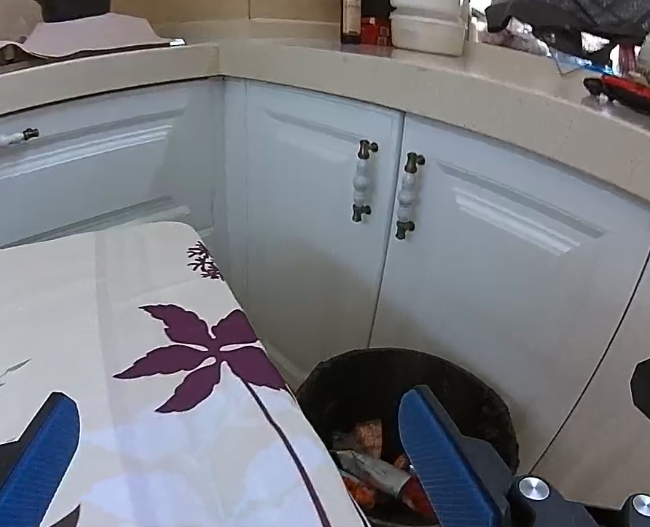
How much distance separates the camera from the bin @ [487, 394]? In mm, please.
531 millimetres
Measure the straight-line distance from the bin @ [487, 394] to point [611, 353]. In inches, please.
7 inches
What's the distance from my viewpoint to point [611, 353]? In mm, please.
434 millimetres
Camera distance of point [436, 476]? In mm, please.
92 millimetres
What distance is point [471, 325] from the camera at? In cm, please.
58 centimetres
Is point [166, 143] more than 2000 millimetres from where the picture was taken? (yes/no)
No
